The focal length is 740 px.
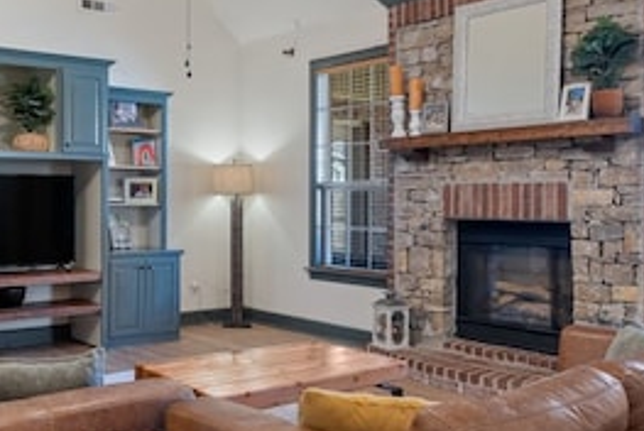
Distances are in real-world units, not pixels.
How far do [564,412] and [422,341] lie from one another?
4.08 m

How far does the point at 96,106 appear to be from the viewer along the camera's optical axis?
19.2ft

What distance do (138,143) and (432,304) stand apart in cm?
297

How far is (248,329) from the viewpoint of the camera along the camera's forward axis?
7217 millimetres

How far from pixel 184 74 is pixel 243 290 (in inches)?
88.6

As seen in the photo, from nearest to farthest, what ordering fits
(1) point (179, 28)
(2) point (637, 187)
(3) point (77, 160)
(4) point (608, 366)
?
(4) point (608, 366) → (2) point (637, 187) → (3) point (77, 160) → (1) point (179, 28)

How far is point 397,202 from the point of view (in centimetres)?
610

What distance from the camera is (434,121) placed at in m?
5.81

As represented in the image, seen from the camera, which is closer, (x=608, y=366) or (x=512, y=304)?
(x=608, y=366)

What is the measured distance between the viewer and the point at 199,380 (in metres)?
3.42

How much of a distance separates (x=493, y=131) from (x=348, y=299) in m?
2.13

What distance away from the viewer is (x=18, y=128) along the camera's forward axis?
18.7 ft

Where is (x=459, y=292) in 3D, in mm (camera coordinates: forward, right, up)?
(5883, 953, -570)

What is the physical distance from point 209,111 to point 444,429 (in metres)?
6.15

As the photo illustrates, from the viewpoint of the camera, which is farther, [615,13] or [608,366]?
[615,13]

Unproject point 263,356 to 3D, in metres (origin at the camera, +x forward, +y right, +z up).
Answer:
(3.95, -0.33, -0.74)

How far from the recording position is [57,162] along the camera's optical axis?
6053mm

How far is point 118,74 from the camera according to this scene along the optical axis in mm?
6613

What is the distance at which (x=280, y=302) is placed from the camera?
7.33m

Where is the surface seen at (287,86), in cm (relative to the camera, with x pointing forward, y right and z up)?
(724, -38, 125)

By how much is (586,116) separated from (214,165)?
3652 millimetres

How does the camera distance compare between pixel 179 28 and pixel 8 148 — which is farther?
pixel 179 28

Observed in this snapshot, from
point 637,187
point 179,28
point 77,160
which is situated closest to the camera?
point 637,187
